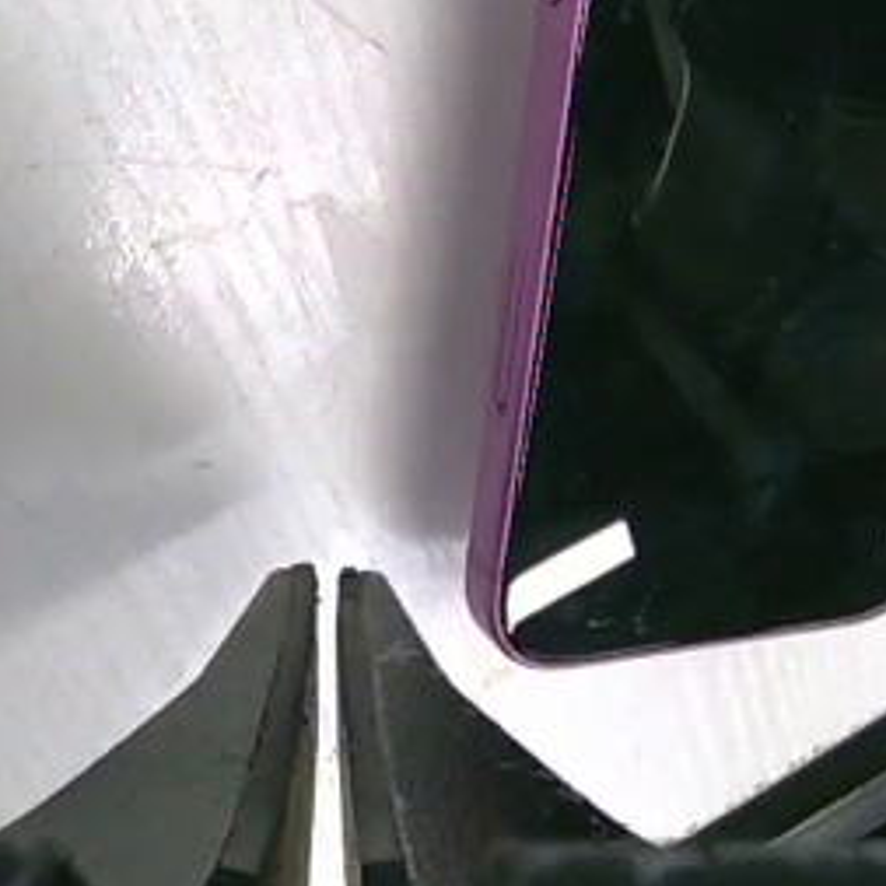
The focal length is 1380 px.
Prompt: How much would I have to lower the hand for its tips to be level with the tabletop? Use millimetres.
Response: approximately 22 mm

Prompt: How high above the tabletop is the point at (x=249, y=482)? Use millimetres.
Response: approximately 0 mm

